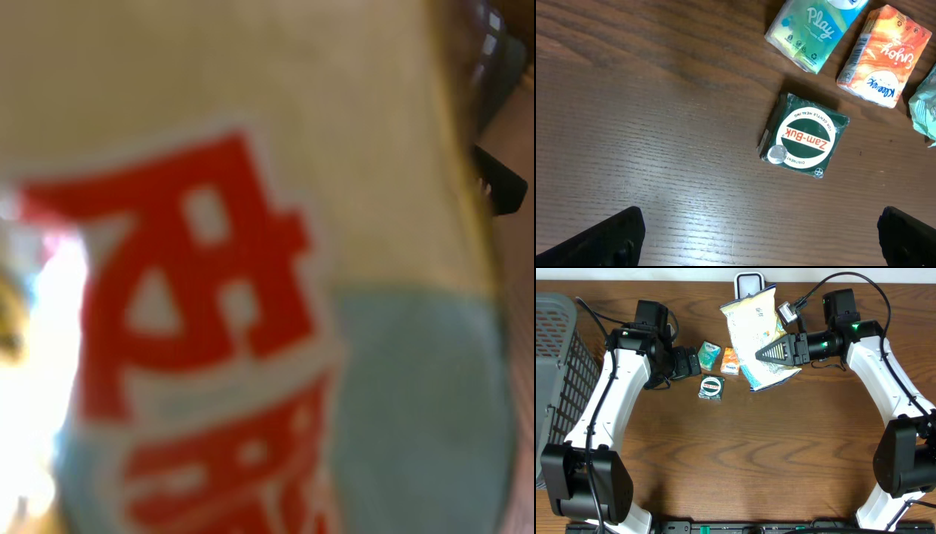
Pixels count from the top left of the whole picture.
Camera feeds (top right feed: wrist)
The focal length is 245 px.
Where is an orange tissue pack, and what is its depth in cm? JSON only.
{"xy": [885, 56], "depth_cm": 20.4}
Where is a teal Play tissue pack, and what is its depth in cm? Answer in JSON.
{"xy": [813, 26], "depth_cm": 18.2}
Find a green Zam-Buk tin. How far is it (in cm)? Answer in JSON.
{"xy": [805, 137], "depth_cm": 20.8}
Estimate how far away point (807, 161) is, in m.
0.21
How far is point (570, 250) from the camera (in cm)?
6.4
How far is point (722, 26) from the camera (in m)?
0.20
